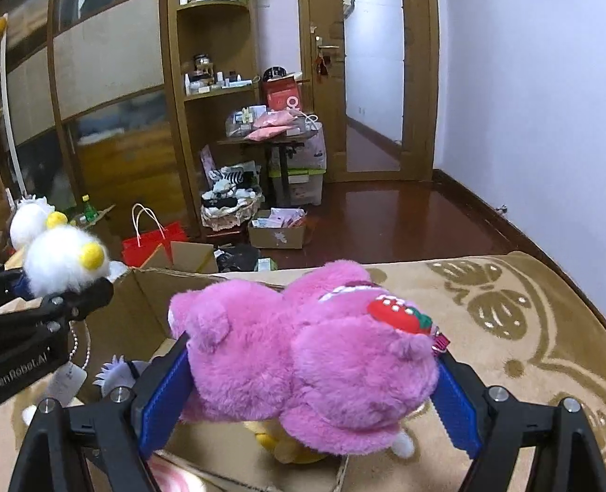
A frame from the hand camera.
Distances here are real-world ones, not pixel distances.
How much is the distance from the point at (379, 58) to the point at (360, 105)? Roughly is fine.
I get 14 inches.
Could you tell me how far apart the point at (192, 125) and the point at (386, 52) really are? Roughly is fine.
Looks like 51 inches.
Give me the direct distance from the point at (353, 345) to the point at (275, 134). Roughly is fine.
The distance is about 41 inches.
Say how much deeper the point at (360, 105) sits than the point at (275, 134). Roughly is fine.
Approximately 27 inches.
